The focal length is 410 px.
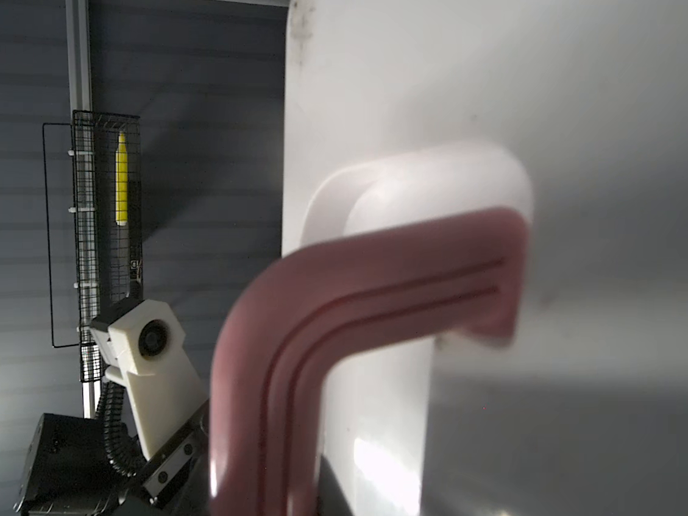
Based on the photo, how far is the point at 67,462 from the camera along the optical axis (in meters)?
0.238

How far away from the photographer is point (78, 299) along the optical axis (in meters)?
0.638

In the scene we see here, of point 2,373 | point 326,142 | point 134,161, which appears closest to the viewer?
point 326,142

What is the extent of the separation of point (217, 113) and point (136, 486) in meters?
0.621

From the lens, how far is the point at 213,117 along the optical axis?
0.701m

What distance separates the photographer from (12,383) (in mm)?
635

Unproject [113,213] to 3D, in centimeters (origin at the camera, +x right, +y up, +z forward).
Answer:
(-39.8, 7.2, 64.3)

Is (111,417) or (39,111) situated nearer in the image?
(111,417)

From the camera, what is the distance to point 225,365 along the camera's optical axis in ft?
0.205

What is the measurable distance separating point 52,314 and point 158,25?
50.6 cm

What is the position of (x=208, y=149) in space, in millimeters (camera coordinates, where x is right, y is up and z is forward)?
(-248, 185, 707)

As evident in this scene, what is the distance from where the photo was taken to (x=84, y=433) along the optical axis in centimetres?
25.1

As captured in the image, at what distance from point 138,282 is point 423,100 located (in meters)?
0.587

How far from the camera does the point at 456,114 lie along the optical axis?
0.250 ft

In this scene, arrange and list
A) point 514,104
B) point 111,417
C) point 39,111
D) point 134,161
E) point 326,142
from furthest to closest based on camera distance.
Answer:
1. point 39,111
2. point 134,161
3. point 111,417
4. point 326,142
5. point 514,104

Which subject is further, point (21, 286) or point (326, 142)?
point (21, 286)

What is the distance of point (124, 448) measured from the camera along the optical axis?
0.252 metres

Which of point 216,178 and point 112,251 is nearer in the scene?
point 112,251

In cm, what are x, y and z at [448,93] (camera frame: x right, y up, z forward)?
(1.8, 2.7, 7.6)

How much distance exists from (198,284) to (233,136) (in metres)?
0.266

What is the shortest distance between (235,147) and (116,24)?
0.897 feet

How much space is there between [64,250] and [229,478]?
738 mm

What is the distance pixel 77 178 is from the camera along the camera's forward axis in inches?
23.93
